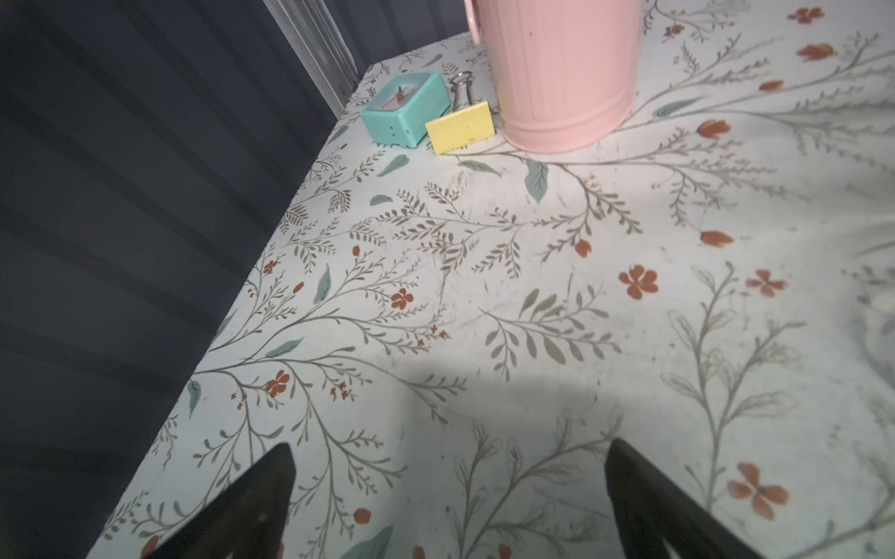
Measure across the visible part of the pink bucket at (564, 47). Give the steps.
Real size ≈ 8.4 cm
Edges: (493, 76), (635, 76)
Size in the image = 635 - 493 = 142 px
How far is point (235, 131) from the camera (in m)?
0.321
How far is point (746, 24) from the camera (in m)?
0.212
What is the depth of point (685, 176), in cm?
16.9
